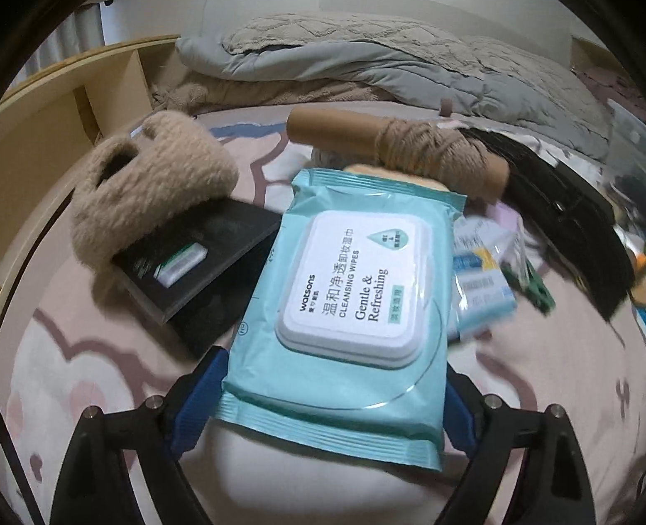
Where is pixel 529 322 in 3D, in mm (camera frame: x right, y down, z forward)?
(143, 38, 130)

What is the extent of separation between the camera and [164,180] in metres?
0.11

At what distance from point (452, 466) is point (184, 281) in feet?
0.54

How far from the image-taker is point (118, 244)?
110mm

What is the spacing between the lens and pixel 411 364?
0.281ft

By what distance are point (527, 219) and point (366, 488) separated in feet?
0.81

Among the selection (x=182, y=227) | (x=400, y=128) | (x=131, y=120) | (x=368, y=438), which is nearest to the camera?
(x=368, y=438)

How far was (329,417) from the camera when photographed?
8.2cm

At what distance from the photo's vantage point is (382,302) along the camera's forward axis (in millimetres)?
95

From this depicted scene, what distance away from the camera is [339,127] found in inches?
7.71

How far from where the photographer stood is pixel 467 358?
0.406ft

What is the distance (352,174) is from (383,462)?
0.16m

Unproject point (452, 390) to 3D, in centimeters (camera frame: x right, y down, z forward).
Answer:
(4.8, 4.6, 7.6)

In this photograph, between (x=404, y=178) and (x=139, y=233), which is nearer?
(x=139, y=233)

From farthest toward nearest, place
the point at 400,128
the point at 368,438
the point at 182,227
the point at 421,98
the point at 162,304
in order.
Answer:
the point at 421,98
the point at 400,128
the point at 182,227
the point at 162,304
the point at 368,438

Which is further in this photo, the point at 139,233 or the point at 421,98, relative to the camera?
the point at 421,98

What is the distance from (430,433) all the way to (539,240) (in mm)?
210

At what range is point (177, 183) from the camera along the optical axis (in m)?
0.12

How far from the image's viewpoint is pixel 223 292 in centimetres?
12.7

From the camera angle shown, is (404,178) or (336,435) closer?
(336,435)

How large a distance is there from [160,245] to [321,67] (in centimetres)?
53.6

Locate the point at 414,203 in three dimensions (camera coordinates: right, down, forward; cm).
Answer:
(4.9, -3.3, 13.0)

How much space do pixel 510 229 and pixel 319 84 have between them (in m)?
0.53
